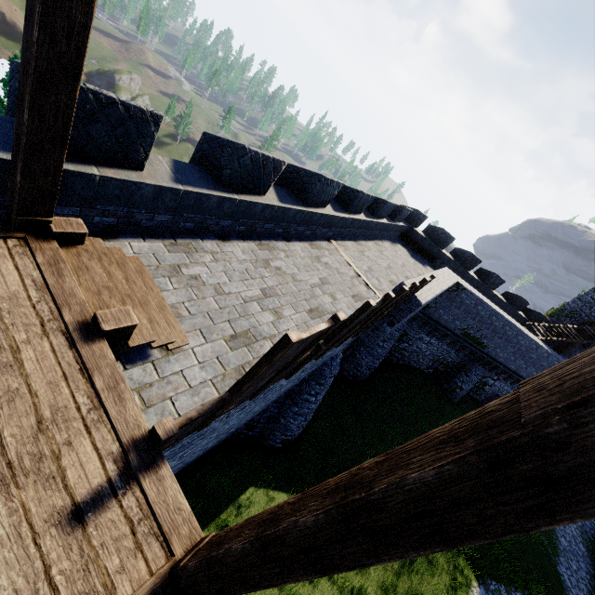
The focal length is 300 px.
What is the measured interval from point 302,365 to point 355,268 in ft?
20.6

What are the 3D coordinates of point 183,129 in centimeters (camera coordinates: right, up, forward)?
(-2673, 3938, 6981)

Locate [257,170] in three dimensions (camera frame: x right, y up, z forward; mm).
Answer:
(-868, 2723, 6383)

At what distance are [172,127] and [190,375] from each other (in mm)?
88764

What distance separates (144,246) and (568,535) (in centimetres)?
2966

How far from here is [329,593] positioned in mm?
9859

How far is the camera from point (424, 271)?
688 inches

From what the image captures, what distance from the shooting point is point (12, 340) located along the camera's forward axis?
2.65 meters

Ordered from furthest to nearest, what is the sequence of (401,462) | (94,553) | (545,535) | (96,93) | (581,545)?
(581,545) > (545,535) > (96,93) > (94,553) > (401,462)

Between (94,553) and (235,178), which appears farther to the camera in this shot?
(235,178)

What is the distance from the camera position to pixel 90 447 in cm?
249

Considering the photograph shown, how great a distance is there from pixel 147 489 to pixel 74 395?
1051 mm

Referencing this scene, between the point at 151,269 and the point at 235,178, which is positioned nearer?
the point at 151,269

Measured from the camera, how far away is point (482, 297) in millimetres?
17406

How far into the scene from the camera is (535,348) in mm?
19781

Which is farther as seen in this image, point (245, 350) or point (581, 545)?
point (581, 545)

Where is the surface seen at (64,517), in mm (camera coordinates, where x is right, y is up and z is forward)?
(-1682, -1588, 2148)

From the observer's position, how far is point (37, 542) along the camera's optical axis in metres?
2.01

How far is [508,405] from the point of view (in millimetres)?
1020

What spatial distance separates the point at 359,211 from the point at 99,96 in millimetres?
9526

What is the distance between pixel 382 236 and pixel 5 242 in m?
15.2

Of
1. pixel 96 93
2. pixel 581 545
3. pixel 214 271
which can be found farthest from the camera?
pixel 581 545

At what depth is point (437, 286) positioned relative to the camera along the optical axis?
483 inches
